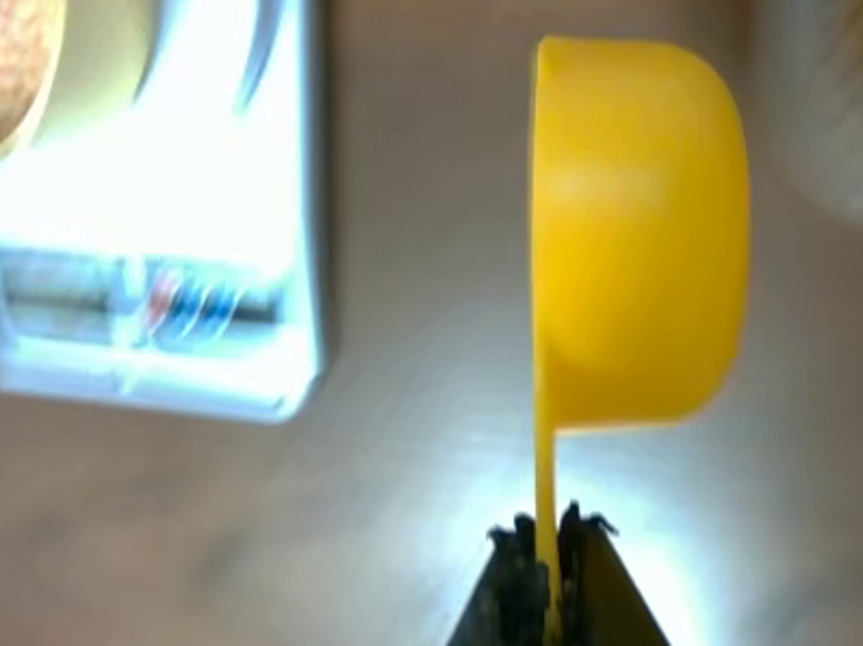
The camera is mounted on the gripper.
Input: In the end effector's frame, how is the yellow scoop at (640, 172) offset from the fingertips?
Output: right: 0.015 meters; up: 0.051 meters; forward: 0.022 meters
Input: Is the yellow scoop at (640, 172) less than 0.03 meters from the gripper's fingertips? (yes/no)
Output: no
